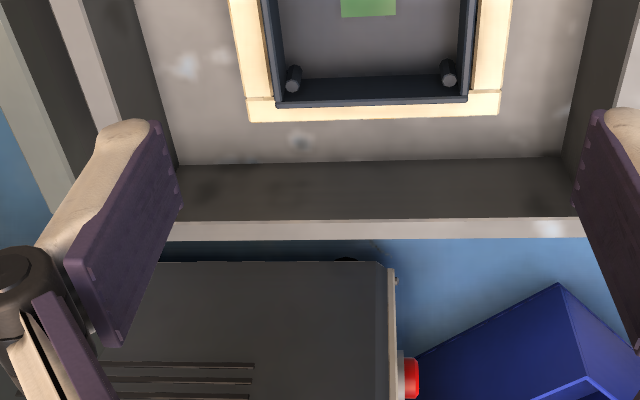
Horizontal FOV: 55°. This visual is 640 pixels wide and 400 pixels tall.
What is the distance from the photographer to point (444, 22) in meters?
0.229

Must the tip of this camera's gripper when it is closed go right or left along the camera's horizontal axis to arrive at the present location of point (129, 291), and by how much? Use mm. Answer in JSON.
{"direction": "left", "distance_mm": 48}

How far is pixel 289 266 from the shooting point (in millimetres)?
363

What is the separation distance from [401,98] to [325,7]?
4.4 centimetres

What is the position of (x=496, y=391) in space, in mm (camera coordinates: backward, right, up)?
(-374, 108, -117)

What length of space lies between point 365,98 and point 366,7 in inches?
1.30

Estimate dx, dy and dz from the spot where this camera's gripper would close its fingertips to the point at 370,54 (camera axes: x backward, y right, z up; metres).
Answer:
(-0.103, 0.009, 0.049)

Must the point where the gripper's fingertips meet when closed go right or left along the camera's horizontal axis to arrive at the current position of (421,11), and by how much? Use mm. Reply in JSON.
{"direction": "right", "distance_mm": 27}

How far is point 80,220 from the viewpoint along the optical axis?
0.356 ft

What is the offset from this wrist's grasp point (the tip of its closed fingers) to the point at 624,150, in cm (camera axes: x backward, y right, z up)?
(2.2, 4.6, 0.1)

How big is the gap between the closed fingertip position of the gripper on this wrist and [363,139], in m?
0.159

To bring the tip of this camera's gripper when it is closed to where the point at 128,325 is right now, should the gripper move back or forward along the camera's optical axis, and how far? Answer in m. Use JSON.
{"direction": "back", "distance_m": 0.018}

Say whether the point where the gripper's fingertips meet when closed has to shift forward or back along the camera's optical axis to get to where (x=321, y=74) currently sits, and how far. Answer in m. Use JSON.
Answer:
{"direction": "forward", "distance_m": 0.110}

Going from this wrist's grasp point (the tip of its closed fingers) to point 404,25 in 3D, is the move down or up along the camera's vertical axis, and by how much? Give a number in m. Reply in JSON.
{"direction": "up", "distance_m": 0.058}

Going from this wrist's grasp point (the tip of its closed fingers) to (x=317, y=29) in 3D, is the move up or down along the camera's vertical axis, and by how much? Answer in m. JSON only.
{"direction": "up", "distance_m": 0.058}

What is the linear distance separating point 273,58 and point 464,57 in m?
0.068

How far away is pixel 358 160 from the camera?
0.987ft

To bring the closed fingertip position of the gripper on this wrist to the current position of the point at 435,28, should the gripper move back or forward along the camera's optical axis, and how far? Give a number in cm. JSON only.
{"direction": "forward", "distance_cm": 9.5}

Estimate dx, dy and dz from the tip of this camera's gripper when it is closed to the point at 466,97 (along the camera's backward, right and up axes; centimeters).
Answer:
(-9.1, 4.4, 3.0)

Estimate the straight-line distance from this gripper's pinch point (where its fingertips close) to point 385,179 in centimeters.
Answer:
15.3
